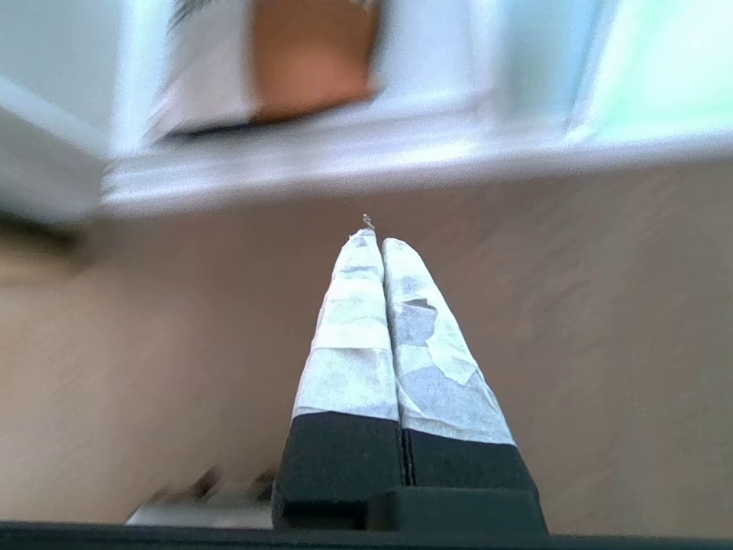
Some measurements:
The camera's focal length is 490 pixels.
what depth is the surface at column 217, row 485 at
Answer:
around 91 cm
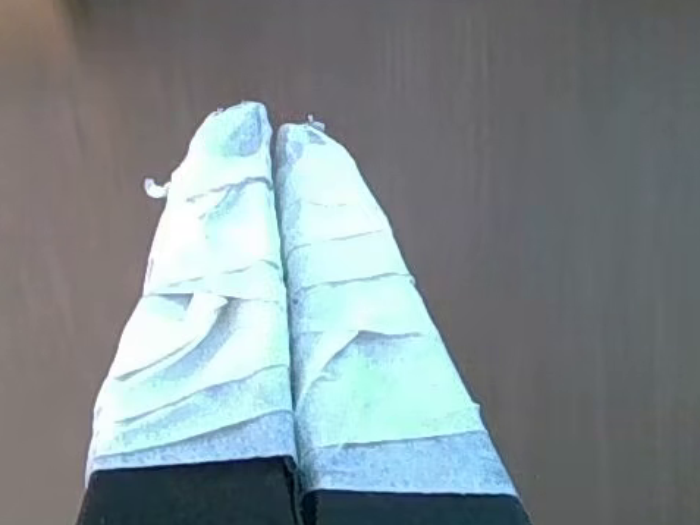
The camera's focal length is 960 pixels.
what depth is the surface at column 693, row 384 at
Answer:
around 76 cm
